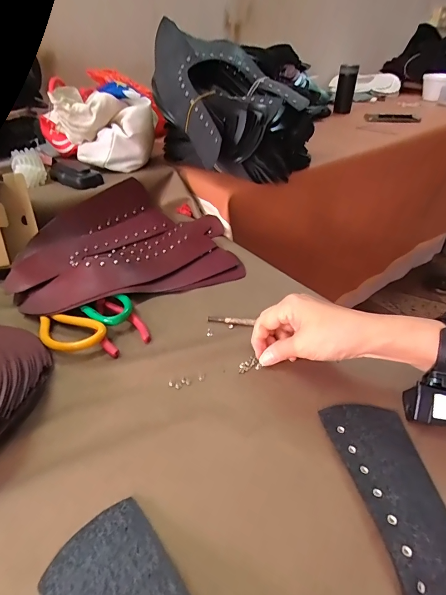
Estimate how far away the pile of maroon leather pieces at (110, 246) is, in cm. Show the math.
Endpoints: (10, 268), (223, 229)
Real size ≈ 32.9 cm
Size in pixels = √((223 − 10)² + (268 − 229)²) = 217 px
Focal length ≈ 340 px
Distance = focal length × real size / size in pixels = 340 × 32.9 / 217 = 51.5 cm
